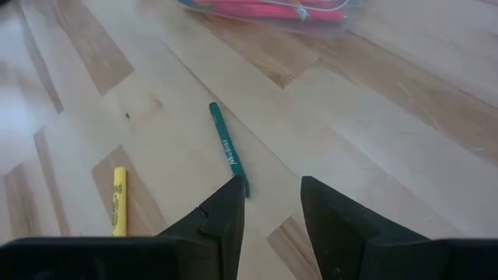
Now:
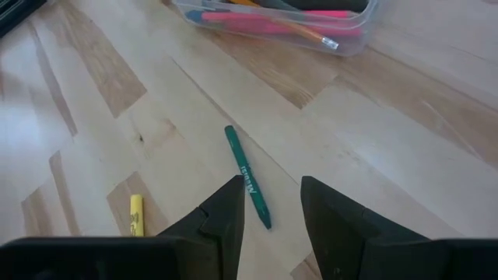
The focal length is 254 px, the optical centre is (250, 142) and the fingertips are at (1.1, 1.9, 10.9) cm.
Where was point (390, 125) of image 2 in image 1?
[366, 105]
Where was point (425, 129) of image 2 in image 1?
[398, 108]
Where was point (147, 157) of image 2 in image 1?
[132, 132]
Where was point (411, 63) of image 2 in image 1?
[387, 47]
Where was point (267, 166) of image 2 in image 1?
[248, 139]
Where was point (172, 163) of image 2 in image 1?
[156, 138]
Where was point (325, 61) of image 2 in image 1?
[308, 44]
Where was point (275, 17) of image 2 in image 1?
out of view
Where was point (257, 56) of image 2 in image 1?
[243, 38]
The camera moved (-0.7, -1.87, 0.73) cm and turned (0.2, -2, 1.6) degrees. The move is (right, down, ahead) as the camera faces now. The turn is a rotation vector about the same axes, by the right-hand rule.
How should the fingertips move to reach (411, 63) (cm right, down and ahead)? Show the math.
Same point in image 1: (387, 47)
Lens distortion: small
With the camera's turn undone = (387, 47) rotated by (-0.2, 2, -1.6) degrees = (396, 42)
Disparity in y = 42 - 63 = -21 px
Pixels from centre = 42 - 142 = -100 px
Depth = (focal length * move down - pixels from centre * move ahead) / disparity = (254 * (-1.87) - (-100) * 0.73) / (-21) = (-474.98 - (-73)) / (-21) = -401.98 / (-21) = 19.1 cm
Right of the camera = (x - centre x) * depth / focal length = (411 - 250) * 19.1 / 254 = 12.1 cm
Down from the camera = (y - centre y) * depth / focal length = (63 - 142) * 19.1 / 254 = -5.9 cm
Offset = (right, down, depth) - fingertips = (12.1, -5.9, 19.1) - (1.1, 1.9, 10.9) = (11.0, -7.8, 8.2) cm
Between the fingers? no
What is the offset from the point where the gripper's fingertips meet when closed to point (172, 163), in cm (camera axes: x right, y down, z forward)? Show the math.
Same point in image 1: (156, 138)
Lens distortion: small
With the camera's turn undone = (156, 138) rotated by (-0.2, 2, -1.6) degrees = (166, 141)
Disparity in y = 141 - 163 = -22 px
Pixels from centre = 141 - 142 = -1 px
Depth = (focal length * move down - pixels from centre * move ahead) / disparity = (254 * (-1.87) - (-1) * 0.73) / (-22) = (-474.98 - (-0.73)) / (-22) = -474.25 / (-22) = 21.6 cm
Right of the camera = (x - centre x) * depth / focal length = (172 - 250) * 21.6 / 254 = -6.6 cm
Down from the camera = (y - centre y) * depth / focal length = (163 - 142) * 21.6 / 254 = 1.8 cm
Offset = (right, down, depth) - fingertips = (-6.6, 1.8, 21.6) - (1.1, 1.9, 10.9) = (-7.7, -0.1, 10.7) cm
Between the fingers? no
